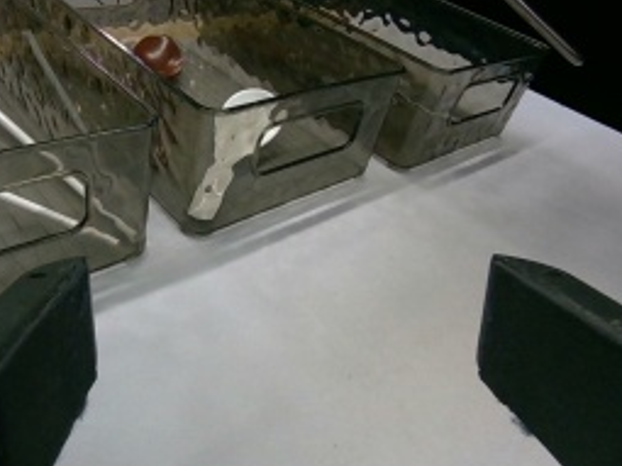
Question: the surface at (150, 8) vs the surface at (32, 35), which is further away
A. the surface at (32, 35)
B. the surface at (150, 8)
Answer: B

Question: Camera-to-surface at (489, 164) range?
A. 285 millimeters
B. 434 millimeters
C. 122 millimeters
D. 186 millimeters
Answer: B

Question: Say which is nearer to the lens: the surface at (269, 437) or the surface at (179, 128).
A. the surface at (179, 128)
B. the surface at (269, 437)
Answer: B

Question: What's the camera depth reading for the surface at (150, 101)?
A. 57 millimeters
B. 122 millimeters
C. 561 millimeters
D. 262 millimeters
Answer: D

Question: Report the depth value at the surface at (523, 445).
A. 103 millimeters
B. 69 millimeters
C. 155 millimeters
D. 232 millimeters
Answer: D

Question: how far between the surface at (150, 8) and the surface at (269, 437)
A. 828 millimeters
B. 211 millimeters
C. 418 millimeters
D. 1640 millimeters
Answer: C

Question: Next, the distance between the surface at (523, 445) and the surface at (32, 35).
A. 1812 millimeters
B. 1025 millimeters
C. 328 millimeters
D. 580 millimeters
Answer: C

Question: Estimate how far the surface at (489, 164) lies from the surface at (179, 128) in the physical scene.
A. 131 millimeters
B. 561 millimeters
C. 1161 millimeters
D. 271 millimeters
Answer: D

